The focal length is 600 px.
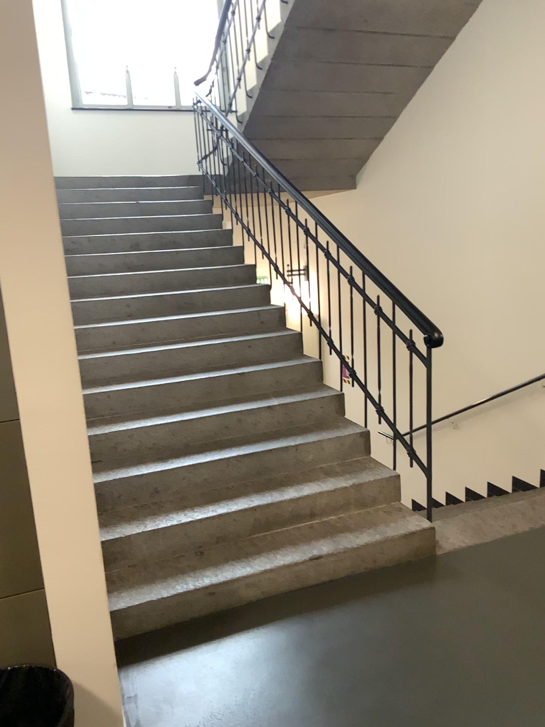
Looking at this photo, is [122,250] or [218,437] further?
[122,250]

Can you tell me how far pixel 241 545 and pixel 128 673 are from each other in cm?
76

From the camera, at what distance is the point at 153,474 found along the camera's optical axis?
120 inches

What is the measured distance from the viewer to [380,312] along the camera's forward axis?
3340 mm

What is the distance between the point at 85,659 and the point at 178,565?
3.01 feet

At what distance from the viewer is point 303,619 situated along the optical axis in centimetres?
246

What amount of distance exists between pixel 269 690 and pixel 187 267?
133 inches

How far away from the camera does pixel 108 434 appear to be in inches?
129

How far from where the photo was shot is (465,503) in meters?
3.34

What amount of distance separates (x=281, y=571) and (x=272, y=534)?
26 cm

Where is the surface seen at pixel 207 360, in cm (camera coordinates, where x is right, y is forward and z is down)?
(-41, 388, 3)

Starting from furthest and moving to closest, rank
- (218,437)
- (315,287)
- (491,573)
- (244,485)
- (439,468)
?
(315,287)
(439,468)
(218,437)
(244,485)
(491,573)

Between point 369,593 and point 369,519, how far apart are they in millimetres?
469

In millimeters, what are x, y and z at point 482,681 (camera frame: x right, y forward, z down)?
(726, 2072, 1119)

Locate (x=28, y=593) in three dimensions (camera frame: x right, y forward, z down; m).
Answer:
(-0.71, 1.75, 0.69)

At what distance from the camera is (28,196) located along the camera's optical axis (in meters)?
1.52

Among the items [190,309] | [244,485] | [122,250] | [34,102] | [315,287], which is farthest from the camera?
[122,250]

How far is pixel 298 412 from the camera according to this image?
3576 mm

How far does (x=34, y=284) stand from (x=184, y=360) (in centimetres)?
230

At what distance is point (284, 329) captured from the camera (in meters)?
4.33

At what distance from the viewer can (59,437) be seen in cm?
163

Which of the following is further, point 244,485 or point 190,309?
point 190,309

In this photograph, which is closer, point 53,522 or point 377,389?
point 53,522
